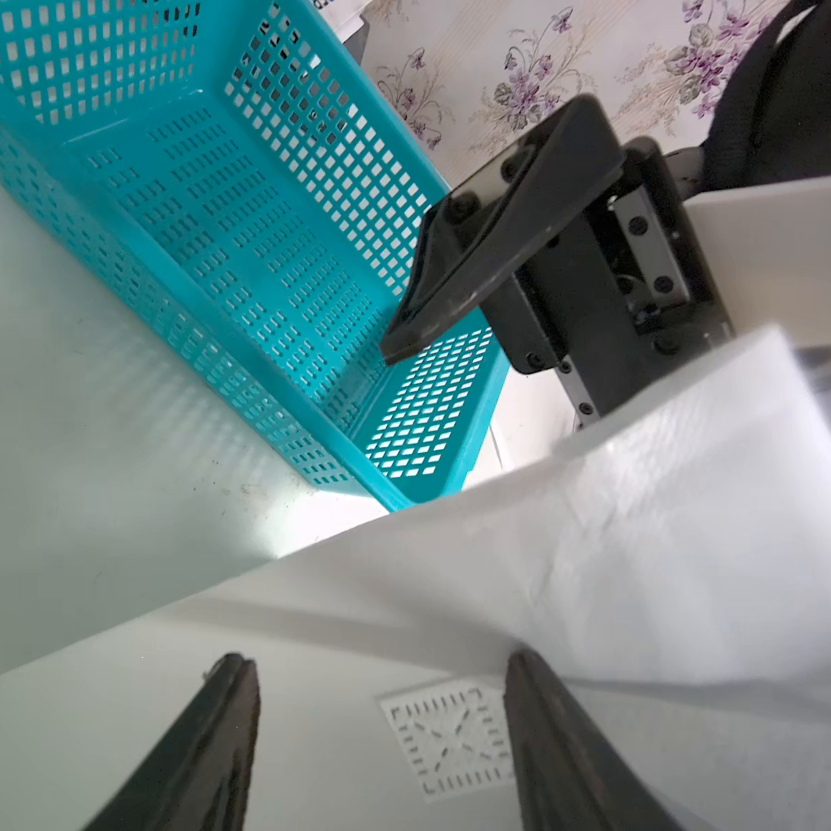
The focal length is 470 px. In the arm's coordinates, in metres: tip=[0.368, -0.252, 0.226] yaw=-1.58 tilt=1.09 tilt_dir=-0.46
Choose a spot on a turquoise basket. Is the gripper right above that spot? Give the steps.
Turquoise basket: at (190, 133)
Where the gripper would land: (123, 662)
Gap right in the picture ≈ -0.032 m (as if seen from straight overhead; perspective puts the point's pixel right of the landing spot)
Gap up in the picture ≈ 0.352 m
Picture right, in the arm's axes = (cos(yaw), sin(yaw)) = (cos(-1.58), sin(-1.58)) = (-0.009, -1.000)
Picture up, in the arm's axes = (-sin(yaw), cos(yaw)) = (1.000, -0.009)
Move = gap right * picture right + gap up * picture up = -0.032 * (-0.009, -1.000) + 0.352 * (1.000, -0.009) = (0.352, 0.029) m
New position = tip + move = (0.368, -0.252) + (0.352, 0.029) = (0.720, -0.223) m
Distance to move = sqrt(0.352^2 + 0.029^2) = 0.353 m
Lined up (within 0.02 m)? 0.353 >= 0.02, so no
